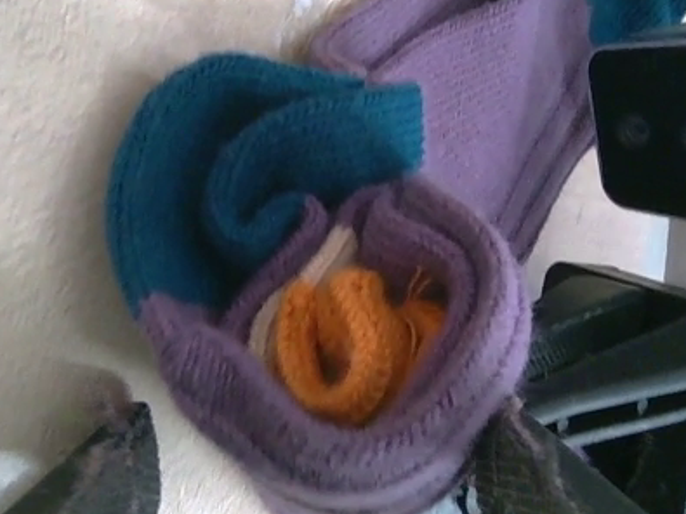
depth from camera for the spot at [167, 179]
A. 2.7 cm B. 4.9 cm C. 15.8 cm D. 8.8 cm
D

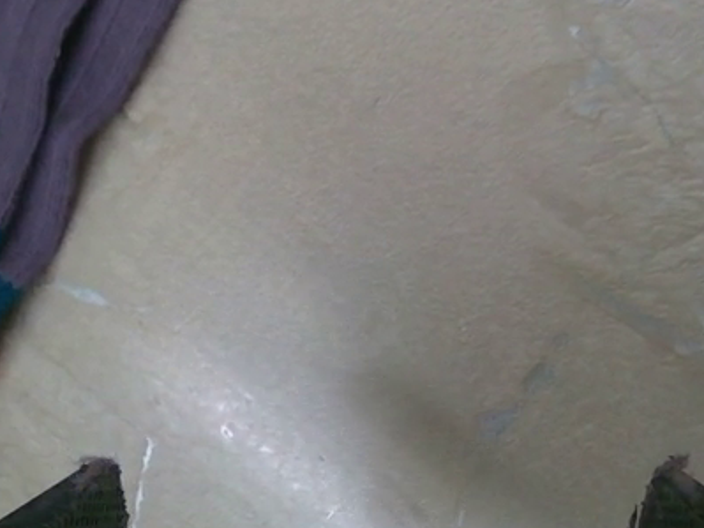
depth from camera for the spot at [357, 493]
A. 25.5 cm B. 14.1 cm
B

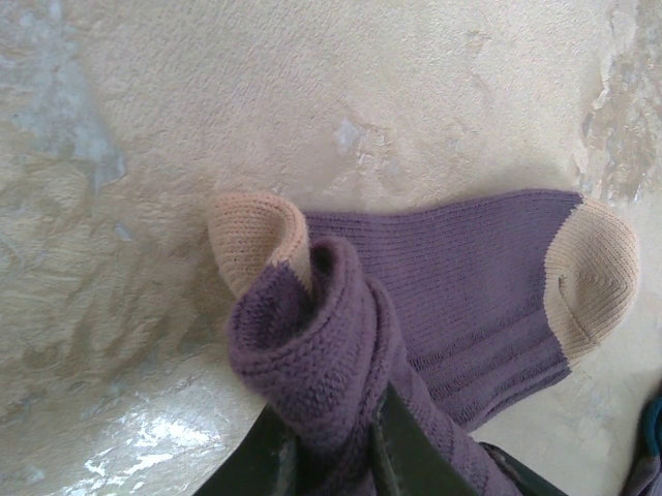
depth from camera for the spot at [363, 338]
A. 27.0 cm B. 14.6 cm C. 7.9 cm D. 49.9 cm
C

